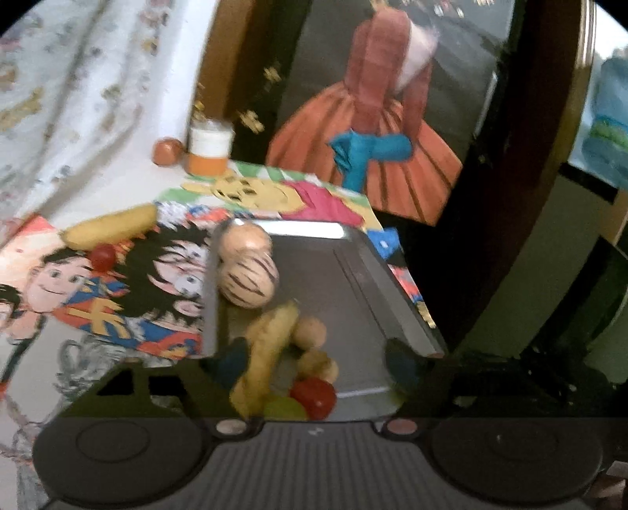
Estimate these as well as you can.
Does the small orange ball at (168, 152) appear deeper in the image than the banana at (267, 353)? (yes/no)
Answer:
Yes
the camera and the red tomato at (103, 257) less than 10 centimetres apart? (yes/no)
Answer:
No
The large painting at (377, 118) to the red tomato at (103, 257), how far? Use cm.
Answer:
Approximately 76.8 centimetres.
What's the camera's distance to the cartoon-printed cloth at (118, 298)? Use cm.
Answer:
Looks like 21.4 centimetres.
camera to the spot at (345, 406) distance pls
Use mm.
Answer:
The camera is 194 millimetres from the spot at (345, 406).
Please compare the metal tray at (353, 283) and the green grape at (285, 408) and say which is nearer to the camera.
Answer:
That would be the green grape.
